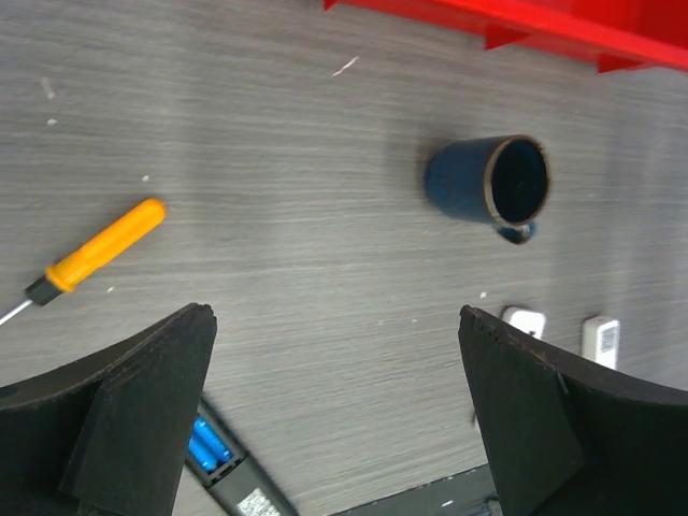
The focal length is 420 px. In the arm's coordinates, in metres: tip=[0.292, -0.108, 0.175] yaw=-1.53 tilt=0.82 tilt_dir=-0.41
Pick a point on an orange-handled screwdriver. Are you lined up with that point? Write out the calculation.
Orange-handled screwdriver: pixel (118, 237)
Spot straight below the gripper: (237, 252)
Error right in the picture: about -0.072 m
Error up in the picture: about 0.015 m
Picture right, in the arm's axes = (cos(yaw), sin(yaw)) = (cos(-1.53), sin(-1.53)) = (0.041, -0.999)
Picture up, in the arm's axes = (-sin(yaw), cos(yaw)) = (0.999, 0.041)
Move = error right * picture right + error up * picture up = -0.072 * (0.041, -0.999) + 0.015 * (0.999, 0.041) = (0.012, 0.073) m
Target = tip + move = (0.292, -0.108) + (0.012, 0.073) = (0.304, -0.035) m
Length of the move = sqrt(0.012^2 + 0.073^2) = 0.074 m
Lined up (within 0.02 m)? 0.074 >= 0.02, so no
